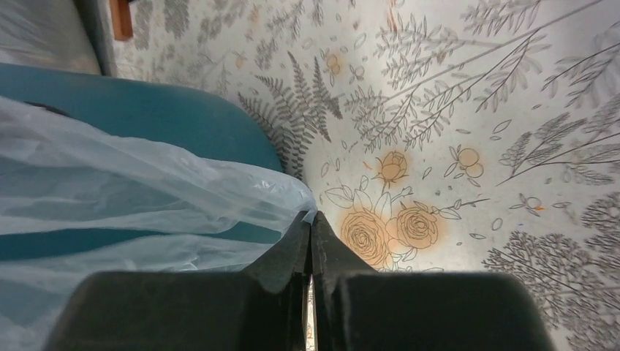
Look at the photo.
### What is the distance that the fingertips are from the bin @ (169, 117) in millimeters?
My estimate: 111 millimetres.

